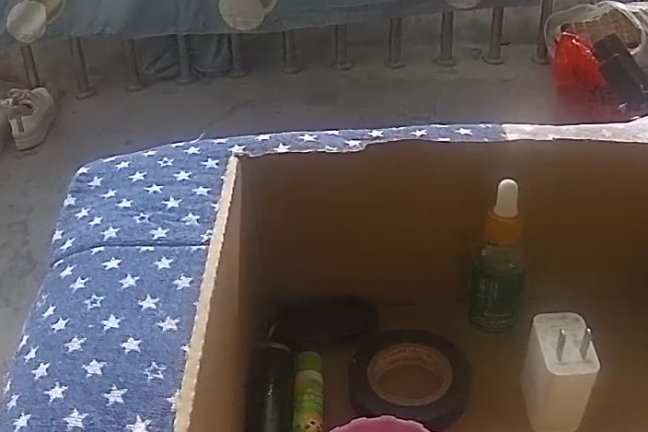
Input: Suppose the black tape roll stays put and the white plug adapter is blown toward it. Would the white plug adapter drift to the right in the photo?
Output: no
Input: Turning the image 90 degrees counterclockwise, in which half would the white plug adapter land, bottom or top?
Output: top
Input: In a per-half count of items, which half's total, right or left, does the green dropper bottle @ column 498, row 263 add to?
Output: right
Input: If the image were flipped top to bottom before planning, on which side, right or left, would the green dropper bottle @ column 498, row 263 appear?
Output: right
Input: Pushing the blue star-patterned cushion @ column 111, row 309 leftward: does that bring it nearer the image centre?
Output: no
